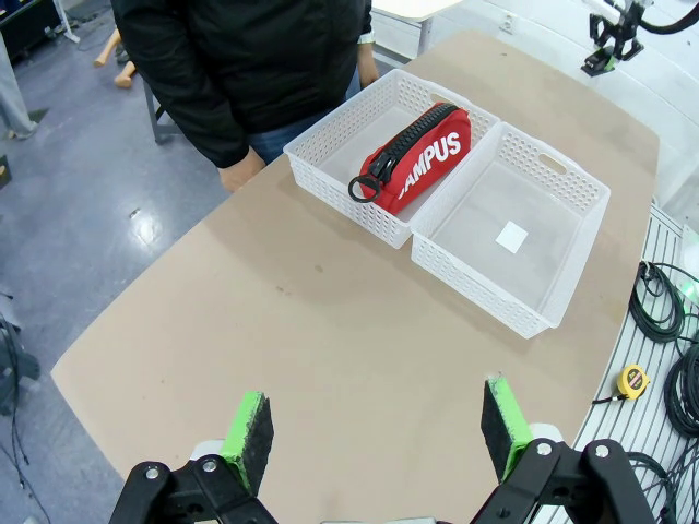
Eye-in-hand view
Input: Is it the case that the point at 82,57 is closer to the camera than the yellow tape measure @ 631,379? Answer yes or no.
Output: no
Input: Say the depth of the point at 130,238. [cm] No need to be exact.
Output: 160 centimetres
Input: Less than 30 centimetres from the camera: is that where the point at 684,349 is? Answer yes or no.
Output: no
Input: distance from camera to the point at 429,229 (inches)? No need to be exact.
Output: 21 inches
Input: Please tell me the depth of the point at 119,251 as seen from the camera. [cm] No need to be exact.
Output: 156 centimetres
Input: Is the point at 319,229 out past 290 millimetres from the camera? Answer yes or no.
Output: yes
